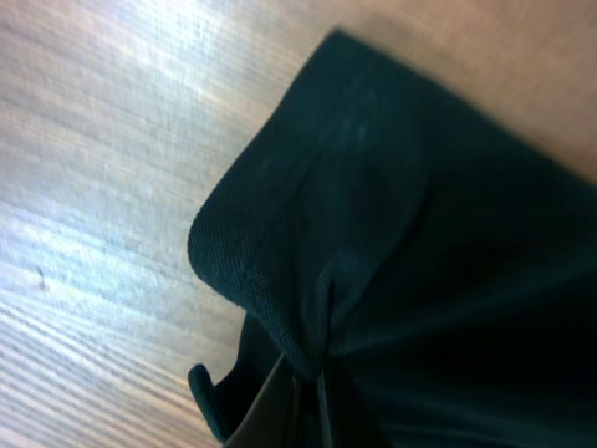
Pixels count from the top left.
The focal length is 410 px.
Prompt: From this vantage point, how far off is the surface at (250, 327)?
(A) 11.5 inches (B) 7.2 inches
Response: B

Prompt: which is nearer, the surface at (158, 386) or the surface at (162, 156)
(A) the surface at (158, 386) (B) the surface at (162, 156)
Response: B

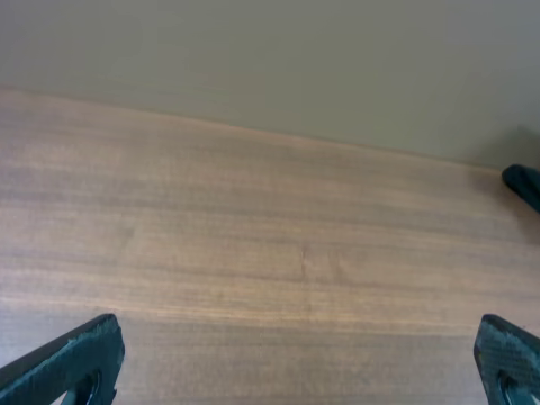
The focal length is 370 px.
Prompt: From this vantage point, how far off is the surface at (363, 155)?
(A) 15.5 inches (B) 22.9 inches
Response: B

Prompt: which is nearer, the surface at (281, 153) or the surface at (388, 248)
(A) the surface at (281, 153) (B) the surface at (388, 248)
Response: B

